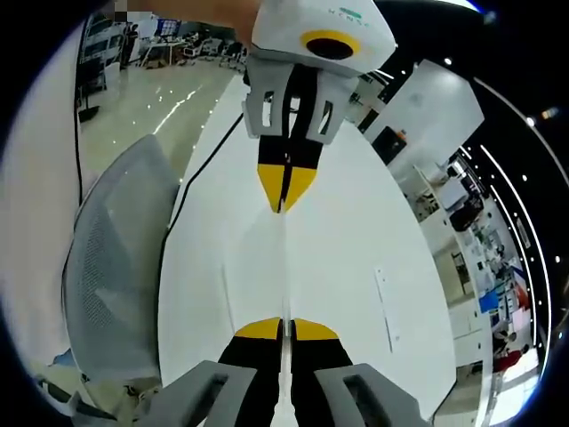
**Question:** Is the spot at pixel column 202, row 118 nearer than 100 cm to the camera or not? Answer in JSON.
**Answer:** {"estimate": false}

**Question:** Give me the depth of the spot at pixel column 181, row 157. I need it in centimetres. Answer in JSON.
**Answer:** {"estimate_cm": 170.5}

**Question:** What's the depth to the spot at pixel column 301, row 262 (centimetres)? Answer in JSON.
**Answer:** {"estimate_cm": 44.9}

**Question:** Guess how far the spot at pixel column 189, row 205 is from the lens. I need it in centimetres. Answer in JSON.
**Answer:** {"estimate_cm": 39.7}

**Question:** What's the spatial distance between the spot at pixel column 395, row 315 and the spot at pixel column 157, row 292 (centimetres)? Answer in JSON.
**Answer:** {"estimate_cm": 64.8}

